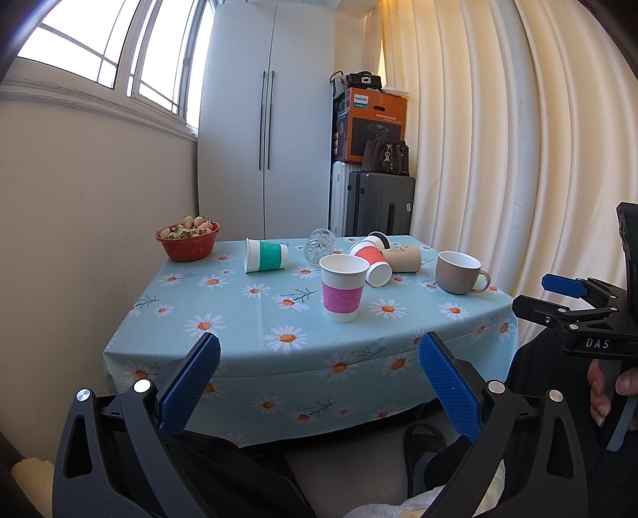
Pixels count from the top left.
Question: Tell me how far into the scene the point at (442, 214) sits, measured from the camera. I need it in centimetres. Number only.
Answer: 123.3

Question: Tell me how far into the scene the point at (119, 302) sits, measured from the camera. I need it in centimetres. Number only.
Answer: 63.4

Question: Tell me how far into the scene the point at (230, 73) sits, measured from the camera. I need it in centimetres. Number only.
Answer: 128.0

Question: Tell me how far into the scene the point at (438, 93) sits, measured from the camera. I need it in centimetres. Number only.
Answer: 104.9

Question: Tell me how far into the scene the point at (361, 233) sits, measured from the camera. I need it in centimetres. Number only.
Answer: 150.1

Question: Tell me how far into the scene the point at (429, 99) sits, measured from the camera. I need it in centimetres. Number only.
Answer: 111.2

